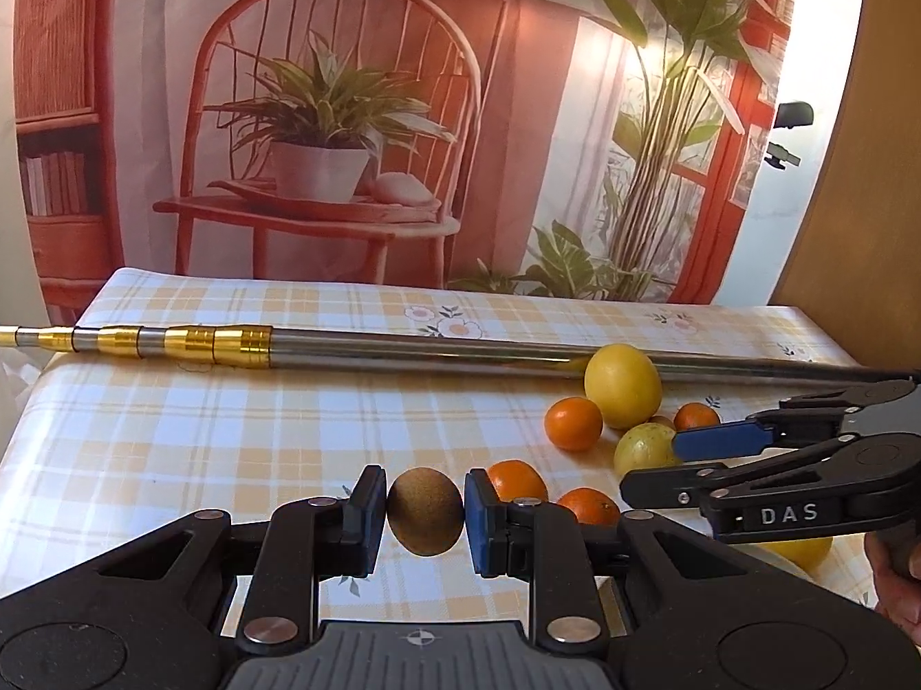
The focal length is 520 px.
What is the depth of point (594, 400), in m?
0.350
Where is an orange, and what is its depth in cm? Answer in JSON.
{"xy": [574, 420], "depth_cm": 32.1}
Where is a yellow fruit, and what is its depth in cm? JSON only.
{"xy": [620, 377], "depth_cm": 33.6}
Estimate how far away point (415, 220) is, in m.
0.753
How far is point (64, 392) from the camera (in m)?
0.301
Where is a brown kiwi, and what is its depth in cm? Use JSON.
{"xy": [425, 514], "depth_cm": 13.3}
